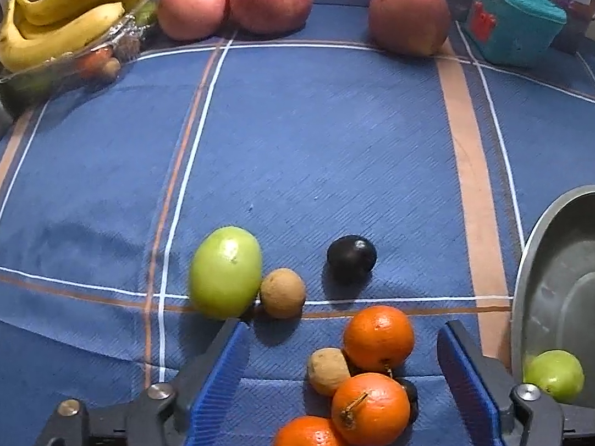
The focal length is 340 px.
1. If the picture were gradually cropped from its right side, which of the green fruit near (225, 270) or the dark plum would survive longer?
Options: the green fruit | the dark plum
the green fruit
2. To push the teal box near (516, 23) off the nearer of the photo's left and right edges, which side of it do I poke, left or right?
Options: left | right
left
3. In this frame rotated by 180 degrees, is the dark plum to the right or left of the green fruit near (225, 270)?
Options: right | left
left
